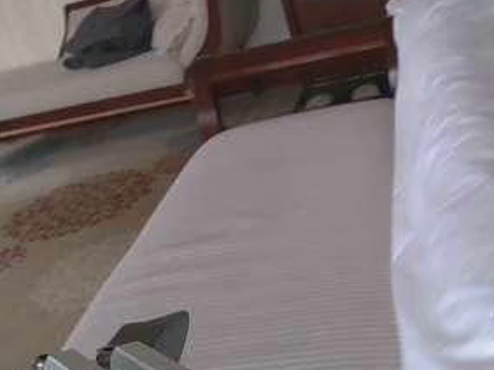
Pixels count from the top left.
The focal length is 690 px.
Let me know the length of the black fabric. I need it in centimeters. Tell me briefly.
Approximately 41 cm.

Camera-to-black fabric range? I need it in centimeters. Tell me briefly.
Estimated at 299 cm.

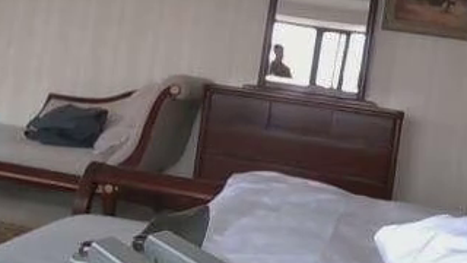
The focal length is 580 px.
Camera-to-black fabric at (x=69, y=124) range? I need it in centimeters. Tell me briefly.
Estimated at 334 cm.

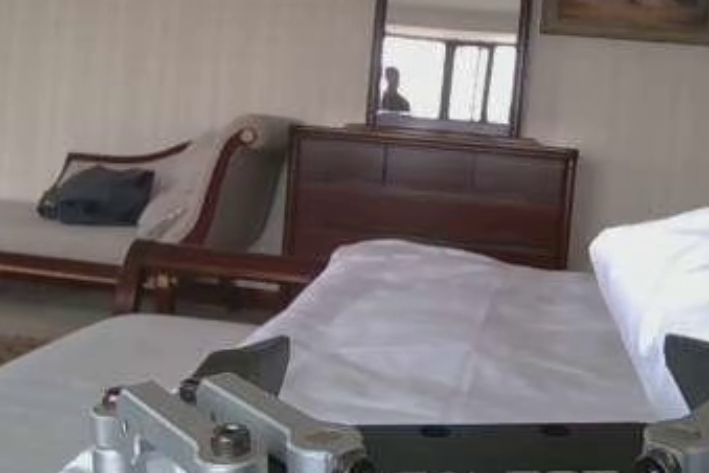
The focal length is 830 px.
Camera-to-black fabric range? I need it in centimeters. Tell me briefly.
Estimated at 335 cm.

